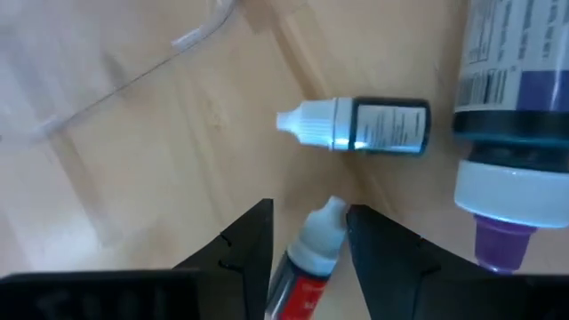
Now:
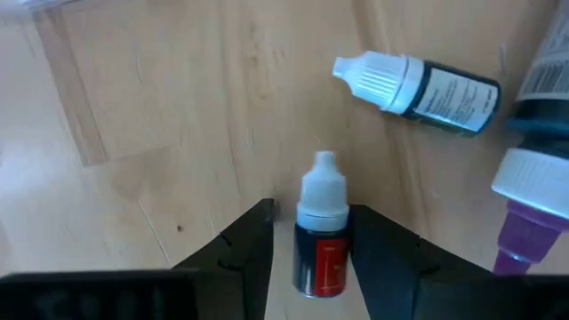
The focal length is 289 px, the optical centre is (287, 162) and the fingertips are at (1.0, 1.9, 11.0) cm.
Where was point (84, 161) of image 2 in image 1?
[103, 242]
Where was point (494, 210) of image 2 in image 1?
[466, 221]
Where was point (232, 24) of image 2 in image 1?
[193, 104]
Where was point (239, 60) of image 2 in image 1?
[204, 130]
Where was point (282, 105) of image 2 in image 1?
[246, 159]
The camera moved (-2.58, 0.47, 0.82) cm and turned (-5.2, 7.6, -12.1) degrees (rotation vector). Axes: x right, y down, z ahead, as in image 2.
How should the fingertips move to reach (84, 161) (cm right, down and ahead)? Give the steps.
Same point in image 1: (103, 242)
Lens distortion: small
With the camera's turn undone = (103, 242) rotated by (5.2, -7.6, 12.1) degrees = (36, 174)
Disparity in x = 36 - 84 = -48 px
Pixels from centre = 36 - 287 = -251 px
Depth = (focal length × move right - pixels from centre × move ahead) / disparity = (289 × (-2.58) - (-251) × 0.82) / (-48) = (-745.62 - (-205.82)) / (-48) = -539.8 / (-48) = 11.2 cm
Right of the camera = (x - centre x) × depth / focal length = (84 - 287) × 11.2 / 289 = -7.9 cm
Down from the camera = (y - centre y) × depth / focal length = (161 - 162) × 11.2 / 289 = 0.0 cm
From the fingertips = (right, down, depth) - fingertips = (-7.9, 0.0, 11.2) - (1.0, 1.9, 11.0) = (-8.9, -1.9, 0.2) cm
Would the fingertips close on that exact spot? no
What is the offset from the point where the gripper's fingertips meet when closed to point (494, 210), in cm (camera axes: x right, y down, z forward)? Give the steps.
Same point in image 1: (466, 221)
Lens distortion: small
With the camera's turn undone = (466, 221) rotated by (5.2, -7.6, 12.1) degrees = (402, 221)
Disparity in x = 402 - 494 = -92 px
Pixels from centre = 402 - 287 = 115 px
Depth = (focal length × move right - pixels from centre × move ahead) / disparity = (289 × (-2.58) - 115 × 0.82) / (-92) = (-745.62 - 94.3) / (-92) = -839.92 / (-92) = 9.1 cm
Right of the camera ≈ 6.7 cm
Down from the camera ≈ 1.5 cm
From the fingertips = (right, down, depth) - fingertips = (6.7, 1.5, 9.1) - (1.0, 1.9, 11.0) = (5.7, -0.4, -1.9) cm
Would the fingertips close on that exact spot? no
